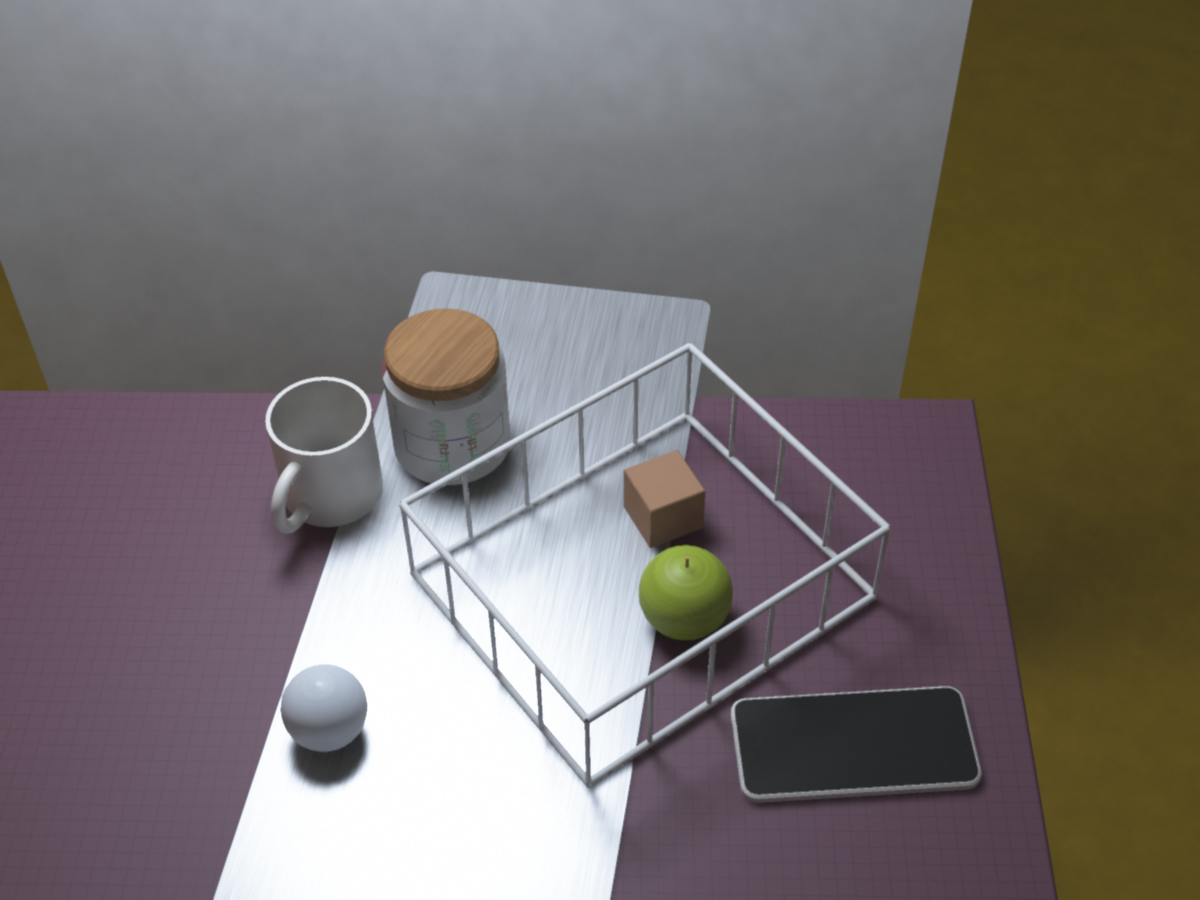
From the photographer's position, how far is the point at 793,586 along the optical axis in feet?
3.62

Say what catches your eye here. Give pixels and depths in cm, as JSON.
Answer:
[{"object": "ball", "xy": [324, 707], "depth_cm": 108.0}, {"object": "mug", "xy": [328, 474], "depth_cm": 119.8}]

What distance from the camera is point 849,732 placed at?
1.12 m

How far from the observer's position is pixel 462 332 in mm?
1221

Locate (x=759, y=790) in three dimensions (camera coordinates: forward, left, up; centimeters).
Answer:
(109.1, -10.3, -21.9)

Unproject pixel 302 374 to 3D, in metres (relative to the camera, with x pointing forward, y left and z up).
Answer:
(1.755, 0.308, 0.078)

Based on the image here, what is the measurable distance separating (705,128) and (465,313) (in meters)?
0.38

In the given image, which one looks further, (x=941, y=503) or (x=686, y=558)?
(x=941, y=503)

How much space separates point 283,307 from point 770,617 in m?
0.76

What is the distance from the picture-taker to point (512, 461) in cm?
128.2

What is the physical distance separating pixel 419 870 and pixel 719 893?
18.8cm

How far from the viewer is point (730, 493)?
4.143ft

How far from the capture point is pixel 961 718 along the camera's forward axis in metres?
1.12

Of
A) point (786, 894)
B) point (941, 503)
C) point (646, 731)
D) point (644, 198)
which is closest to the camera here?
point (786, 894)

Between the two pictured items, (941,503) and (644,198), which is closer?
(941,503)

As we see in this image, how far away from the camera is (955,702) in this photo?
1.13 meters

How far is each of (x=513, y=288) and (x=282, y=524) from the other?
32.2cm

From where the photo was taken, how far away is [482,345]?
1212mm
